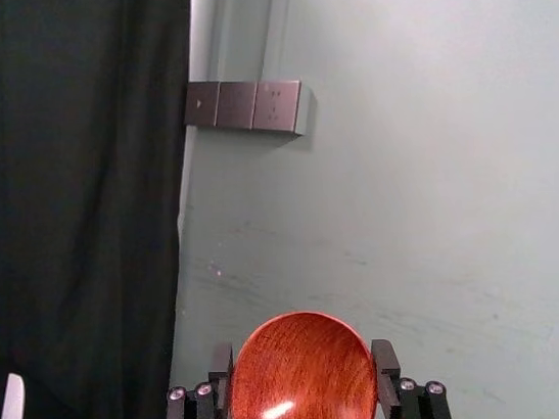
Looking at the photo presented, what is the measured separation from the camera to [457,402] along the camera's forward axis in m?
0.598

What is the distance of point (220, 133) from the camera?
2.714 ft

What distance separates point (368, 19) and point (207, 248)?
53.0 cm

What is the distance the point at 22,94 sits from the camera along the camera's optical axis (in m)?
0.661

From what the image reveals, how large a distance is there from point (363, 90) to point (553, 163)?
294 millimetres

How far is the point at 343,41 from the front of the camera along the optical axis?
680 millimetres

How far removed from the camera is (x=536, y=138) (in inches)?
21.33

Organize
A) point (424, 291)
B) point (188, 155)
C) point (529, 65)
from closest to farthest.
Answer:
1. point (529, 65)
2. point (424, 291)
3. point (188, 155)

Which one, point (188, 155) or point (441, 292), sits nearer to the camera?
point (441, 292)

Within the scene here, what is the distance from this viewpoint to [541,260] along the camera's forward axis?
54.2cm

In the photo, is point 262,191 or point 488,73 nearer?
point 488,73

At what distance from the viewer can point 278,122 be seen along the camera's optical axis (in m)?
0.706

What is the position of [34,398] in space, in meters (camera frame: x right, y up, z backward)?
(-0.394, -0.303, -0.635)

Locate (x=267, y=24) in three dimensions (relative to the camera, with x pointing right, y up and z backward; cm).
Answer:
(-2.3, 35.1, -75.7)

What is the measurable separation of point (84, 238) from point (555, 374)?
0.806 m

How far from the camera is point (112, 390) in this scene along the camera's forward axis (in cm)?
86.7

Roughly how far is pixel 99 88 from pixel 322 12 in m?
0.428

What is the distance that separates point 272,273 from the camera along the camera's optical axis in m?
0.766

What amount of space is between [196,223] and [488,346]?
584 millimetres

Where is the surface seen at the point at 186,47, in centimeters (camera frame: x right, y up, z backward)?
(-18.9, 33.0, -81.3)

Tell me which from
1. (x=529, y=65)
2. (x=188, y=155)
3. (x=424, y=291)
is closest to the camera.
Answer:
(x=529, y=65)

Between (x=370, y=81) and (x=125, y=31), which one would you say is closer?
(x=370, y=81)
